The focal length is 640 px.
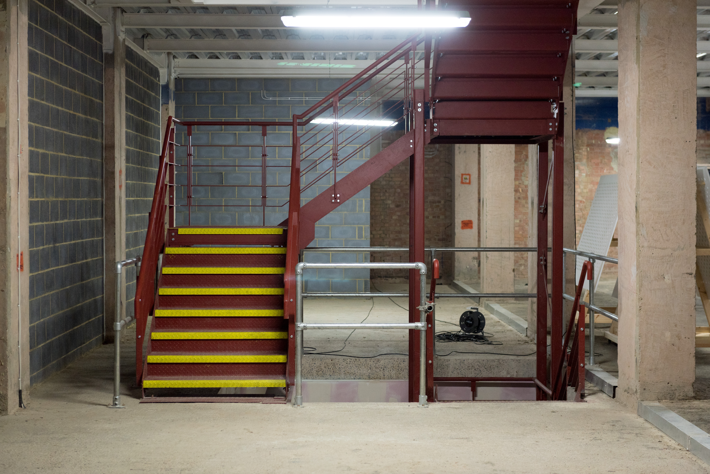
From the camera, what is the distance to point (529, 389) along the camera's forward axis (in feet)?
22.8

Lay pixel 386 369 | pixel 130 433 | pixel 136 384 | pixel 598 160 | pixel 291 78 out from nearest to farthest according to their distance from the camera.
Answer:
pixel 130 433 < pixel 136 384 < pixel 386 369 < pixel 291 78 < pixel 598 160

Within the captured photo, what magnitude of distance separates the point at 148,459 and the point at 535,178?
17.5 feet

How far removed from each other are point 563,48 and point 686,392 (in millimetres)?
2814

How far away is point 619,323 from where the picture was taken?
4793 millimetres

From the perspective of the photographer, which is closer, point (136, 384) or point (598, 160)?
point (136, 384)

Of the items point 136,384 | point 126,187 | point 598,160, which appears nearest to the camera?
point 136,384

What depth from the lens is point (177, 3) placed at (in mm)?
6703

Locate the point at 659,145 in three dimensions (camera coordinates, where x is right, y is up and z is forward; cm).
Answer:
(210, 63, 443)

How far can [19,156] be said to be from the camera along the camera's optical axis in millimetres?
4477

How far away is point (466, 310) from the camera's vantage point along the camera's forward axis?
8.06 m

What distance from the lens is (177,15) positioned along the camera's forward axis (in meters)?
7.56

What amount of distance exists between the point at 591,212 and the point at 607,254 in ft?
1.95

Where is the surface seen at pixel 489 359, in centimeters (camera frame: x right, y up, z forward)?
(137, -125, 654)

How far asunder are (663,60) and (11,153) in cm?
451

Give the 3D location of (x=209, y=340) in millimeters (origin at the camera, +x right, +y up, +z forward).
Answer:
(-1181, -838, 5199)

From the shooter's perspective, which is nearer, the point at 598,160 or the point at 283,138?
the point at 283,138

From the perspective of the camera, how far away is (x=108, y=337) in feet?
23.9

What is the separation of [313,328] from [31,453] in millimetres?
1856

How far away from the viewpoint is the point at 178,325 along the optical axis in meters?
5.29

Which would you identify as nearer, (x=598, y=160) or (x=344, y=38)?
(x=344, y=38)

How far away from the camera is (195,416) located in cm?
434

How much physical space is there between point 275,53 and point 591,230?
5490mm
